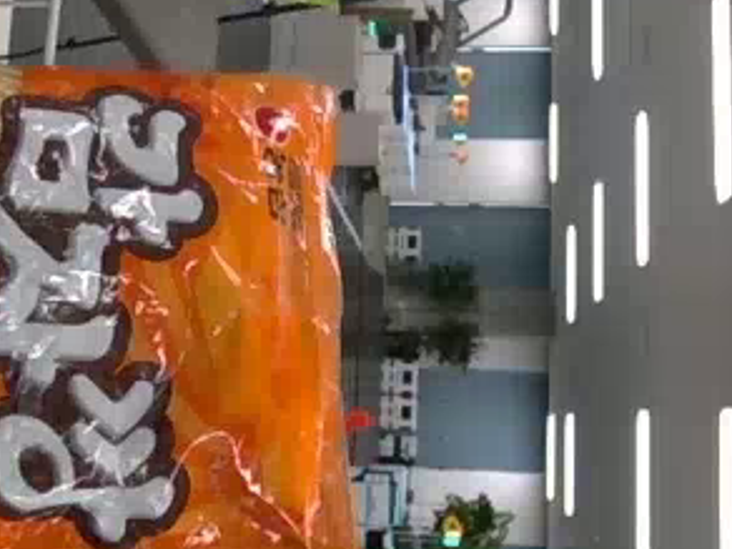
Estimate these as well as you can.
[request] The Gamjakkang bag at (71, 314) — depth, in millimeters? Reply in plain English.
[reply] In camera coordinates, the Gamjakkang bag at (71, 314) has a depth of 251 mm.
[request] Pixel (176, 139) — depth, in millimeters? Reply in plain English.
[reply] Pixel (176, 139) sits 279 mm from the camera.
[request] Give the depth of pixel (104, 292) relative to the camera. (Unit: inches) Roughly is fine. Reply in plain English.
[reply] In this image, the depth of pixel (104, 292) is roughly 10 in.
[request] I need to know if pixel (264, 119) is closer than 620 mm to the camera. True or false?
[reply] true
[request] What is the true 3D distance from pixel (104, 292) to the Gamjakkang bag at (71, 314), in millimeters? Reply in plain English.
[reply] The vector from pixel (104, 292) to the Gamjakkang bag at (71, 314) has a length of 10 mm.
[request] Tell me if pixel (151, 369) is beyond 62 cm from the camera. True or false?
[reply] false
